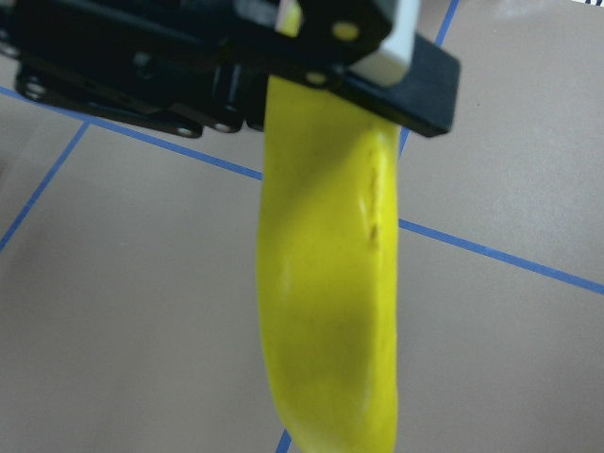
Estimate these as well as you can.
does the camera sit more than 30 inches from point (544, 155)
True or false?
False.
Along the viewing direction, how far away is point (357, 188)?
12.5 centimeters.
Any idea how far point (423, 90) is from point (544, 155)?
44.3 centimeters.
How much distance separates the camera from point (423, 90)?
13.2 centimeters.
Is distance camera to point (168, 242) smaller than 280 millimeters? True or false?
False.
